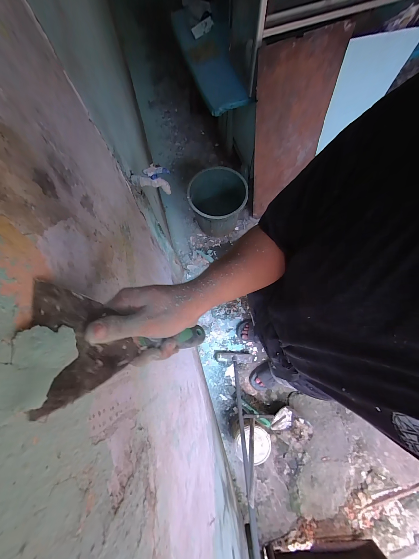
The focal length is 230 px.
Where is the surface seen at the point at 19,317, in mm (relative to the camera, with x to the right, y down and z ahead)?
(-128, 25, 153)

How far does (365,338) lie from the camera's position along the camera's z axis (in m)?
0.233

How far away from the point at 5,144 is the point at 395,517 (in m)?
2.615

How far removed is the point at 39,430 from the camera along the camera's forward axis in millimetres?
146

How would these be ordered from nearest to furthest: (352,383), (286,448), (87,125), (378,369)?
(378,369), (352,383), (87,125), (286,448)

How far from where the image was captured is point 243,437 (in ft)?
3.575

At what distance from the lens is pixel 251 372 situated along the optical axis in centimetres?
145.1

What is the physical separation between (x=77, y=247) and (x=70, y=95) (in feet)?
0.931

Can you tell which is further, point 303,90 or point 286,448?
point 286,448

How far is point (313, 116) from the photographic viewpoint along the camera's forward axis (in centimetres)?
113.9

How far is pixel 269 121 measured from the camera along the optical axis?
1062 millimetres

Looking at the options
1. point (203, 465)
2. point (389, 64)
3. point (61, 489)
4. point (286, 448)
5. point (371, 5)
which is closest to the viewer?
point (61, 489)

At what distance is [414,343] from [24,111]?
407 millimetres

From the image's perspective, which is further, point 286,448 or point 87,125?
point 286,448

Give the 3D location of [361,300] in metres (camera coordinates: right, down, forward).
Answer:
(0.146, 0.020, 0.217)

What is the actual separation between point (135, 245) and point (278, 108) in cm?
98.9

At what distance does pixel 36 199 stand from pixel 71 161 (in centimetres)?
12.2

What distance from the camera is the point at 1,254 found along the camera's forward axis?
15.2 cm

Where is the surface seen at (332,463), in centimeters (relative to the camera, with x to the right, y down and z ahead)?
(78.9, 117.8, 145.2)

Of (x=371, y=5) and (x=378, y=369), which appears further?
(x=371, y=5)

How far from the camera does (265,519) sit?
1371 millimetres

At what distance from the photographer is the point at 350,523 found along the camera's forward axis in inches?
58.92

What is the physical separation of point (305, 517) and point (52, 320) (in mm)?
2071
